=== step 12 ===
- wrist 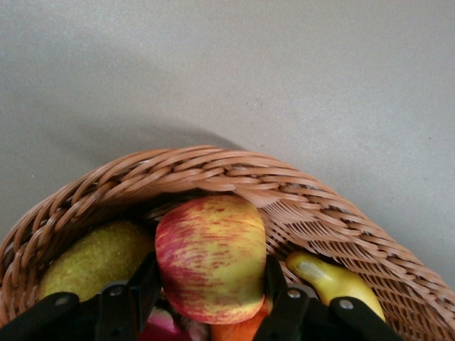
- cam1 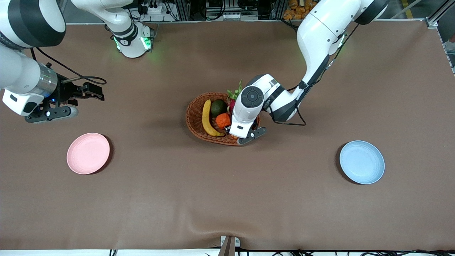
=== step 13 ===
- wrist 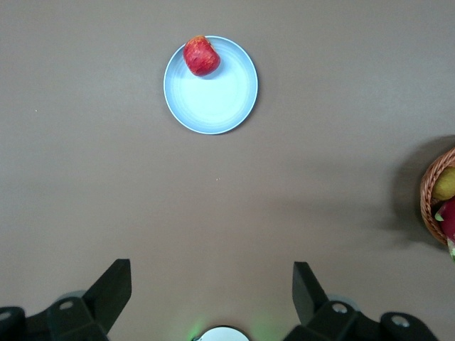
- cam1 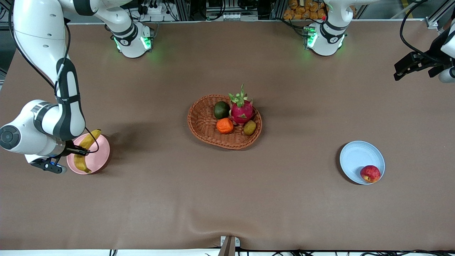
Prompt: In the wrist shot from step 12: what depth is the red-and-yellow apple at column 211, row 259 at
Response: approximately 12.1 cm

